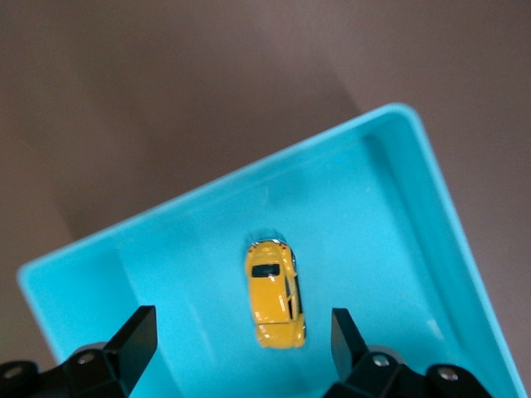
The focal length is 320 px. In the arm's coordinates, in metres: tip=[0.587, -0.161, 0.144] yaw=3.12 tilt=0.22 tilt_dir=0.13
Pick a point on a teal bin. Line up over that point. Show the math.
Teal bin: at (354, 196)
Spot straight below the gripper: (286, 243)
Gap right in the image ≈ 0.060 m
Gap up in the image ≈ 0.042 m
Image right, in the arm's axes = (cos(yaw), sin(yaw)) = (cos(3.12), sin(3.12)) = (-1.000, 0.022)
Image up, in the arm's axes = (-sin(yaw), cos(yaw)) = (-0.022, -1.000)
Move = gap right × image right + gap up × image up = 0.060 × (-1.000, 0.022) + 0.042 × (-0.022, -1.000) = (-0.061, -0.041) m
Goal = tip + move = (0.587, -0.161) + (-0.061, -0.041) = (0.526, -0.202) m
Distance to move = √((-0.061)² + (-0.041)²) = 0.073 m
Lined up to begin with (within 0.02 m)? 0.073 ≥ 0.02, so no
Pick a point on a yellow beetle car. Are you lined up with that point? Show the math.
Yellow beetle car: at (270, 263)
Spot straight below the gripper: (286, 243)
Gap right in the image ≈ -0.012 m
Gap up in the image ≈ -0.013 m
Image right, in the arm's axes = (cos(yaw), sin(yaw)) = (cos(3.12), sin(3.12)) = (-1.000, 0.022)
Image up, in the arm's axes = (-sin(yaw), cos(yaw)) = (-0.022, -1.000)
Move = gap right × image right + gap up × image up = -0.012 × (-1.000, 0.022) + (-0.013) × (-0.022, -1.000) = (0.012, 0.013) m
Goal = tip + move = (0.587, -0.161) + (0.012, 0.013) = (0.599, -0.148) m
Distance to move = √(0.012² + 0.013²) = 0.018 m
Lined up (within 0.02 m)? 0.018 < 0.02, so yes
